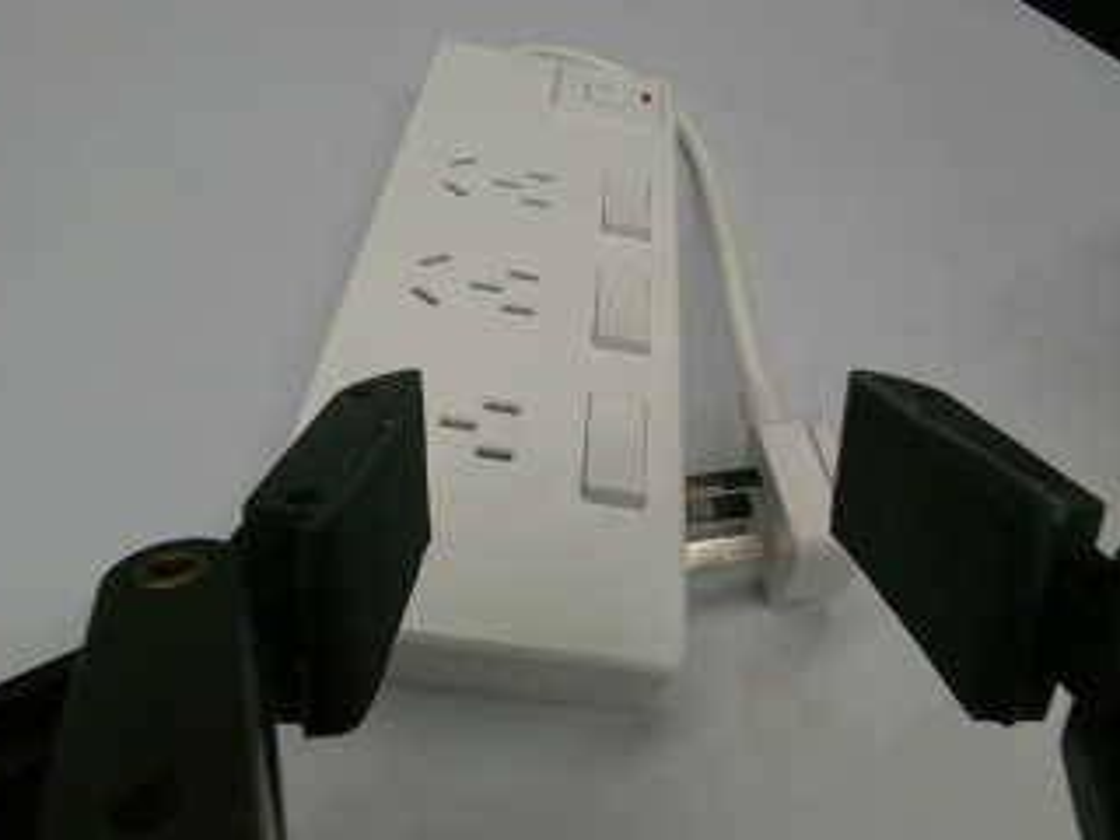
Q: If this photo were placed immediately to the right of another photo, would the plug be closer to the join than to this photo's outer edge?
A: No
Q: Is the plug closer to the left or right edge of the photo?
A: Right
